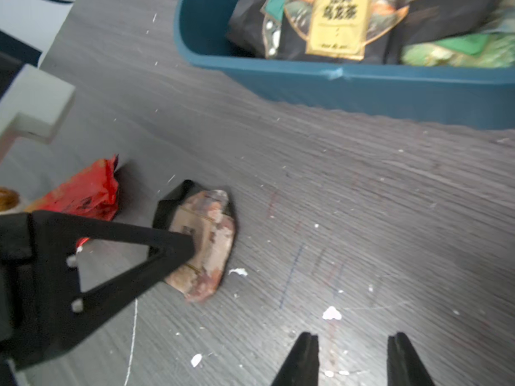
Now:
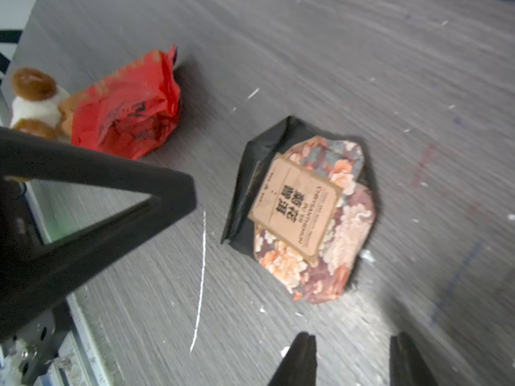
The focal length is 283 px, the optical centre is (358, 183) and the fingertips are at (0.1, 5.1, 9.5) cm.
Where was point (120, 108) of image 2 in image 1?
[71, 204]
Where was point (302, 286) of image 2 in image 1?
[192, 290]
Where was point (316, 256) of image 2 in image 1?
[201, 267]
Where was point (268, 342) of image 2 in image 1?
[182, 356]
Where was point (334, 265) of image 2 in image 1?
[211, 270]
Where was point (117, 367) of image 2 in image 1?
out of view
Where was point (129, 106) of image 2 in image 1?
[78, 202]
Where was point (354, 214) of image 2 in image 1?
[221, 234]
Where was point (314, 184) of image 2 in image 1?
[199, 220]
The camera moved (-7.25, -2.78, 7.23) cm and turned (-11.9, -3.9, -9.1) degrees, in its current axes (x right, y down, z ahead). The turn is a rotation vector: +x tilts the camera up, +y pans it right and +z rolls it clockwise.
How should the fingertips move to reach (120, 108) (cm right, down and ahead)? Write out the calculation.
Same point in image 1: (71, 204)
Lens distortion: small
Without the rotation = (71, 204) rotated by (11.9, 3.9, 9.1) degrees = (107, 103)
Disparity in x = 107 − 120 = -13 px
Pixels from centre = 107 − 358 = -251 px
Depth = (focal length × move right − pixels from centre × move ahead) ÷ disparity = (283 × (-7.25) − (-251) × 7.23) ÷ (-13) = (-2051.75 − (-1814.73)) ÷ (-13) = -237.02 ÷ (-13) = 18.2 cm
Right of the camera ≈ -15.3 cm
Down from the camera ≈ -4.5 cm
Offset = (right, down, depth) − fingertips = (-15.3, -4.5, 18.2) − (0.1, 5.1, 9.5) = (-15.4, -9.6, 8.7) cm
Between the fingers? no
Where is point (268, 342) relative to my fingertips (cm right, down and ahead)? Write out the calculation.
Same point in image 1: (182, 356)
Lens distortion: small
Without the rotation = (182, 356) rotated by (11.9, 3.9, 9.1) degrees = (203, 255)
Disparity in y = 255 − 342 = -87 px
Pixels from centre = 255 − 183 = 72 px
Depth = (focal length × move down − pixels from centre × move ahead) ÷ disparity = (283 × (-2.78) − 72 × 7.23) ÷ (-87) = (-786.74 − 520.56) ÷ (-87) = -1307.3 ÷ (-87) = 15.0 cm
Right of the camera ≈ -4.8 cm
Down from the camera ≈ 7.8 cm
Offset = (right, down, depth) − fingertips = (-4.8, 7.8, 15.0) − (0.1, 5.1, 9.5) = (-4.9, 2.7, 5.5) cm
Between the fingers? no
